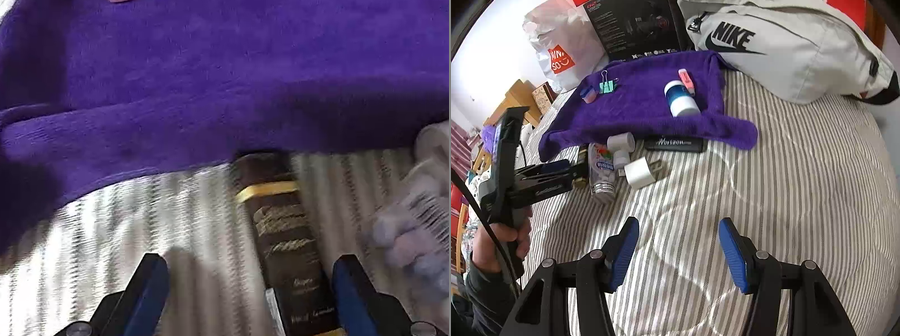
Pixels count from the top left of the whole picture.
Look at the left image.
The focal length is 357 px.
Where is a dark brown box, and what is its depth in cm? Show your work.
Pixel: (292, 262)
Endpoints: (258, 260), (317, 243)
Size in the image = sqrt((317 - 258)^2 + (260 - 243)^2) = 61 px
Physical size: about 2.1 cm
Depth = focal length * physical size / size in the image = 357 * 2.1 / 61 = 12.3 cm
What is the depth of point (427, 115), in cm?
12.5
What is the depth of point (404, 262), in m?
0.12
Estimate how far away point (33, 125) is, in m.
0.11
